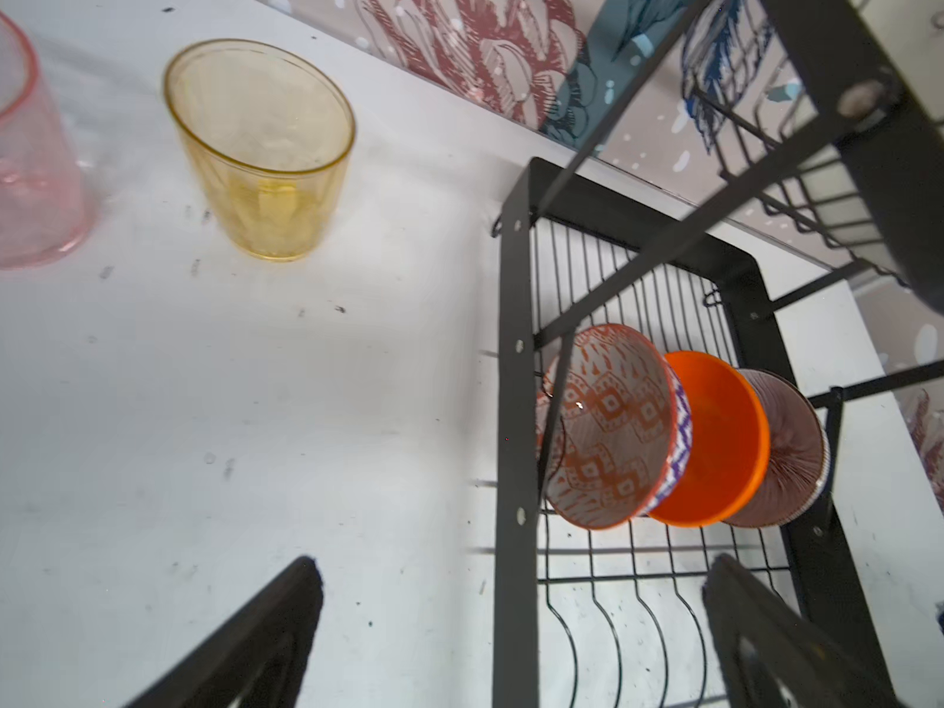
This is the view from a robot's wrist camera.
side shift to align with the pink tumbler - left by 22.5 cm
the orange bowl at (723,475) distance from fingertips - 21.3 cm
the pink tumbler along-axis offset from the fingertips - 13.7 cm
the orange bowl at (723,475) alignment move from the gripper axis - right by 13.9 cm, then down by 9.6 cm
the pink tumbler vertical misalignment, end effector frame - up by 5.1 cm
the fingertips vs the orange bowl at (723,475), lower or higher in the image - lower
